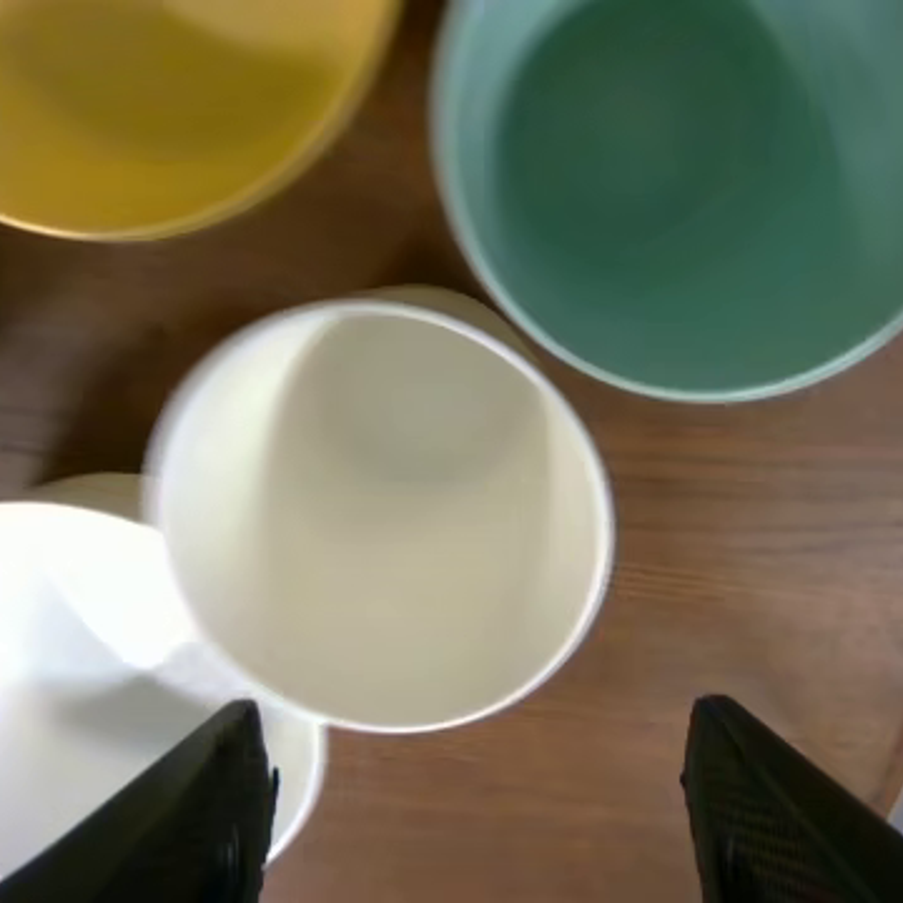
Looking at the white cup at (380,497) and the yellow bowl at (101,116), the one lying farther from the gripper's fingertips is the yellow bowl.
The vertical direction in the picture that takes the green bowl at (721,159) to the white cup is down.
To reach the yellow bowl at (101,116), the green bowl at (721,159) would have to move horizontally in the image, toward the left.
